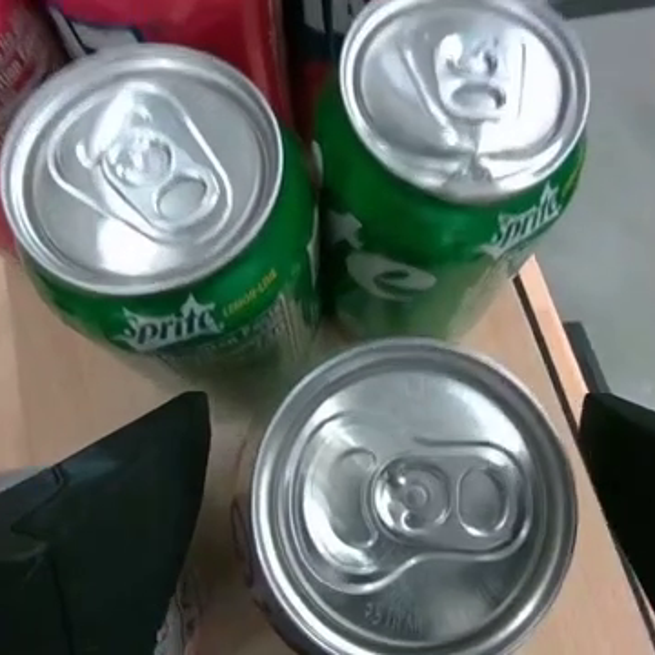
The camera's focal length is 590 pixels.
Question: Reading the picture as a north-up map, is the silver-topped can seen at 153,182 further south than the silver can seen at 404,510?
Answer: no

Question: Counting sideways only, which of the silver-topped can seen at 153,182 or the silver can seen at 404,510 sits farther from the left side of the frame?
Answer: the silver can

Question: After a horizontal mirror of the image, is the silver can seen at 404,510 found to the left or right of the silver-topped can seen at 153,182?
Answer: left

